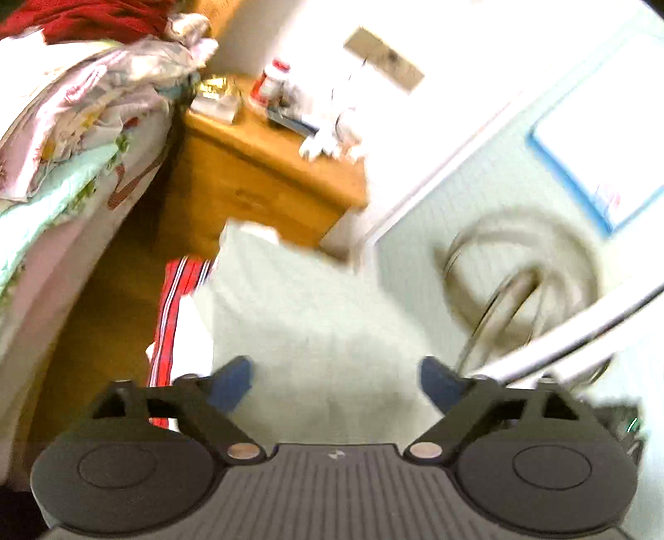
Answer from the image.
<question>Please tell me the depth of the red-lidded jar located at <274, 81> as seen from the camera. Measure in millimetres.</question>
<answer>584 millimetres or so.</answer>
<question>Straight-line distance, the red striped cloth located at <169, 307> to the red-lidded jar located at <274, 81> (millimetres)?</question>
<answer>588 millimetres</answer>
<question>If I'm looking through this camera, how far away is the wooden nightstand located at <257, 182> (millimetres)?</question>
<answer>Depth: 633 millimetres.</answer>
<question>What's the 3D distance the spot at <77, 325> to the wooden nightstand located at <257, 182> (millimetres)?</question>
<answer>About 604 millimetres apart.</answer>
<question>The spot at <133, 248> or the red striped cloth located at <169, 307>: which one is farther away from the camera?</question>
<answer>The spot at <133, 248>, it's more distant.</answer>
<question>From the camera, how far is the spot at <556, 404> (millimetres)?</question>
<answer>Looks like 73 millimetres.</answer>
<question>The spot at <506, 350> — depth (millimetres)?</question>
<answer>It's about 660 millimetres away.</answer>
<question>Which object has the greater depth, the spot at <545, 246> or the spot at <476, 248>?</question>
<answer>The spot at <476, 248> is the farther one.</answer>
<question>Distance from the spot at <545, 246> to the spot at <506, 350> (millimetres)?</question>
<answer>Around 270 millimetres.</answer>
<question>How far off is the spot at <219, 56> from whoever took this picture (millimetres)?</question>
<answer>I'd say 655 millimetres.</answer>
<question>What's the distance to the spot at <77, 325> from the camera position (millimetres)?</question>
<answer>Roughly 599 millimetres.</answer>
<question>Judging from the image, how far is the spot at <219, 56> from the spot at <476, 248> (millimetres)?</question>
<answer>Estimated: 921 millimetres.</answer>
